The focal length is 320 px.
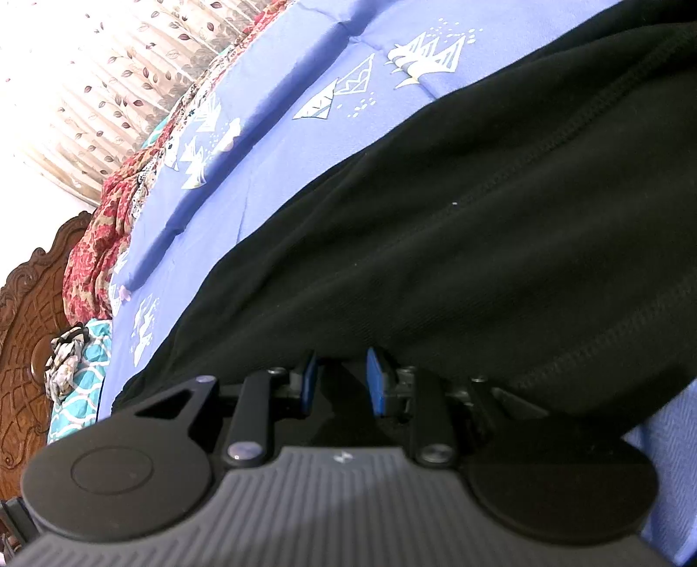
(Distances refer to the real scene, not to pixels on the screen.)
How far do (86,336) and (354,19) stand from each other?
1.092m

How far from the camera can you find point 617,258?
0.083m

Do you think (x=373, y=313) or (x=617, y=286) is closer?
(x=617, y=286)

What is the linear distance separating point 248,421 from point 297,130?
0.400 meters

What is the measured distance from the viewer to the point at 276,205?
0.329m

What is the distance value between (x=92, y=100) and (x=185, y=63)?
0.514 m

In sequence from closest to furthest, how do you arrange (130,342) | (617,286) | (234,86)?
(617,286), (234,86), (130,342)

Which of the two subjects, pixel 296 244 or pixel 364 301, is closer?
pixel 364 301

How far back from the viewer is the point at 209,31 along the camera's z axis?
0.949 meters

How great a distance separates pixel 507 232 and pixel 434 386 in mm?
72

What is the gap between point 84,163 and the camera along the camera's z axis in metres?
1.214

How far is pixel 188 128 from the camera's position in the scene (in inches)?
23.98

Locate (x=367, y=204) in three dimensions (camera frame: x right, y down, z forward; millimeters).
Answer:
(15, -43, 181)

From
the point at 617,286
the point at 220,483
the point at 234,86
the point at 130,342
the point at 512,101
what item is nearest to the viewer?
the point at 220,483

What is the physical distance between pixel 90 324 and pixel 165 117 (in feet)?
3.080

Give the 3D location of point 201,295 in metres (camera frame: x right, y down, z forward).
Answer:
(-0.127, 0.013, 0.281)

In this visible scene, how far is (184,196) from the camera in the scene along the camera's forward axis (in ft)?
1.936

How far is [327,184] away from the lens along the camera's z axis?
20.7 centimetres

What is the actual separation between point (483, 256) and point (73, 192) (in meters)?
1.979

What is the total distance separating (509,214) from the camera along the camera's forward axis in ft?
0.390

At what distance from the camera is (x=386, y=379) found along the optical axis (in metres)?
0.099

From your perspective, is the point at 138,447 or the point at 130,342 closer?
the point at 138,447

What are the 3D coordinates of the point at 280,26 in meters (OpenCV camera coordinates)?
(-0.112, -0.481, 0.469)
